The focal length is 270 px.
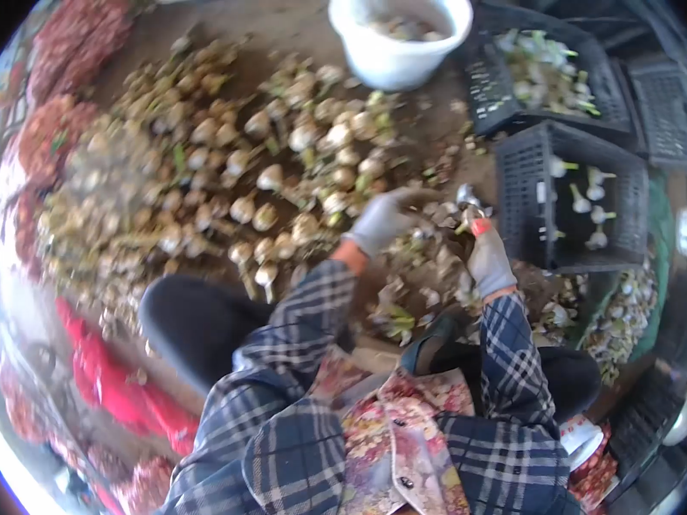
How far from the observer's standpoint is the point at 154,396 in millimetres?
807

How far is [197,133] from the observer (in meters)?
0.537

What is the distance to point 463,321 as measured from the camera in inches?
24.67

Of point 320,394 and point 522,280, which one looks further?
point 522,280

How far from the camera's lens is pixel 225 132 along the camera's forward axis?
1.929ft

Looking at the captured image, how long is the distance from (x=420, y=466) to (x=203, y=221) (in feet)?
2.191

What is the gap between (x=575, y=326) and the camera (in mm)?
553

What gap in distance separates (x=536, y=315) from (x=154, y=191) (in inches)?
43.50

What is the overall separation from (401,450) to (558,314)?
2.317ft

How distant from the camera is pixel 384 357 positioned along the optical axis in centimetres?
69.1

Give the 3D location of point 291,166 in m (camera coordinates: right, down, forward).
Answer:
(-0.132, -0.229, 0.637)

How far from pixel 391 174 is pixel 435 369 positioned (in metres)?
0.472

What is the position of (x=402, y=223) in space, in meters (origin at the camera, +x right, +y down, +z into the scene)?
(0.083, -0.048, 0.369)

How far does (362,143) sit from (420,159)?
0.147 metres

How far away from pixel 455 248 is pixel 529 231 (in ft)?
0.687

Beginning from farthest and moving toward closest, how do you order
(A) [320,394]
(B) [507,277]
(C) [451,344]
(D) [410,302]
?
1. (D) [410,302]
2. (C) [451,344]
3. (A) [320,394]
4. (B) [507,277]

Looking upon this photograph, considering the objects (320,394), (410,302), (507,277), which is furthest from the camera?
(410,302)

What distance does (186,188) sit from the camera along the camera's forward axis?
590 mm

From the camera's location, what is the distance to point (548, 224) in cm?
38.1

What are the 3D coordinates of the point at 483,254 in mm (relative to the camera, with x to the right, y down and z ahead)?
(210, -5, 361)

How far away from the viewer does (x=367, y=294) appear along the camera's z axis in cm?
67.2

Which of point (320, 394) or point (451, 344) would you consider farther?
point (451, 344)
